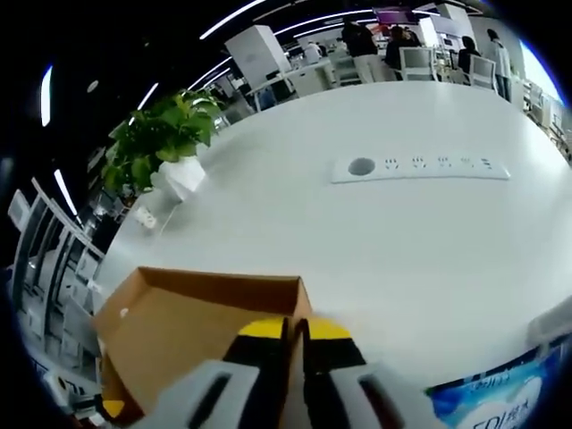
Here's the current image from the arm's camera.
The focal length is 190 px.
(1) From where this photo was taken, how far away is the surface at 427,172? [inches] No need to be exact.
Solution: I'd say 8 inches.
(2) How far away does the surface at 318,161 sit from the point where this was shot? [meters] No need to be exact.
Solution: Roughly 0.30 meters.
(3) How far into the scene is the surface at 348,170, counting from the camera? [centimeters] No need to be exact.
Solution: Approximately 26 centimeters.
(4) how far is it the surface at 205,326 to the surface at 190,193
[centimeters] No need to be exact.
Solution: Just about 42 centimeters.
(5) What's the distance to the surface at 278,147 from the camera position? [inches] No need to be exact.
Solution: Around 16 inches.
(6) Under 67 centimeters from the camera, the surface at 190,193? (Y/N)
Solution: Y
